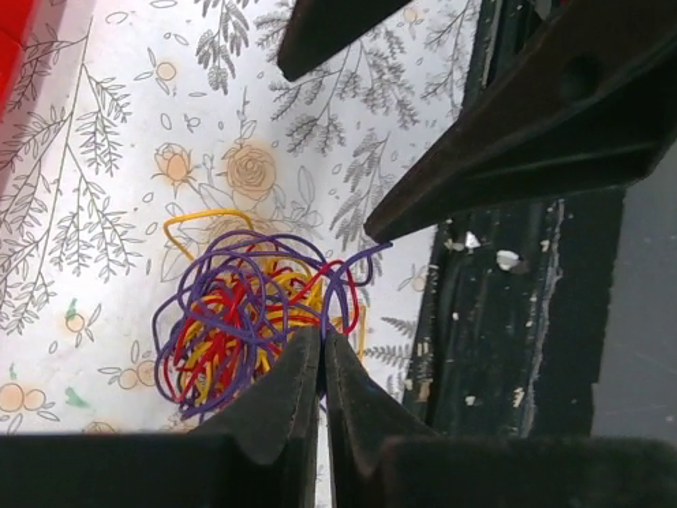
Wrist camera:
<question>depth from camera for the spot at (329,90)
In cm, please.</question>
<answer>Roughly 30.3cm.</answer>
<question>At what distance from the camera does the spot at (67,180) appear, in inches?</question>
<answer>Close to 9.9in.</answer>
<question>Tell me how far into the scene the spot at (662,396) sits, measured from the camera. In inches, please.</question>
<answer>About 14.9in from the camera.</answer>
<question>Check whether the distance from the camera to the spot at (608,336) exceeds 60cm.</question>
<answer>no</answer>
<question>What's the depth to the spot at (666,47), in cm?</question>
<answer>It's 8.9cm away.</answer>
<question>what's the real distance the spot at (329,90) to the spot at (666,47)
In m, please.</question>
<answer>About 0.229m apart.</answer>
